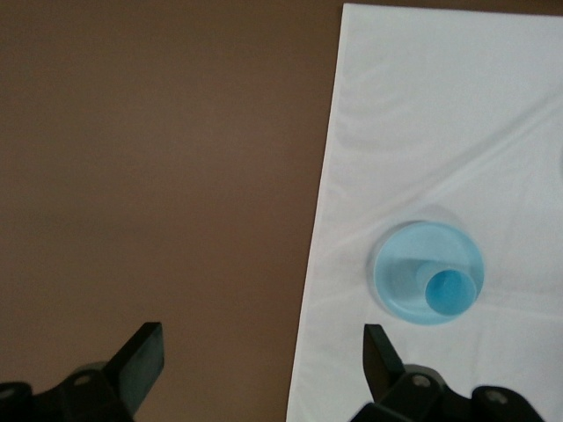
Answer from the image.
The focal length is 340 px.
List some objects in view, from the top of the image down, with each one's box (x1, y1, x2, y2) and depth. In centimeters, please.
1. white cloth: [287, 4, 563, 422]; 56.6 cm
2. light blue plate: [374, 222, 484, 324]; 60.0 cm

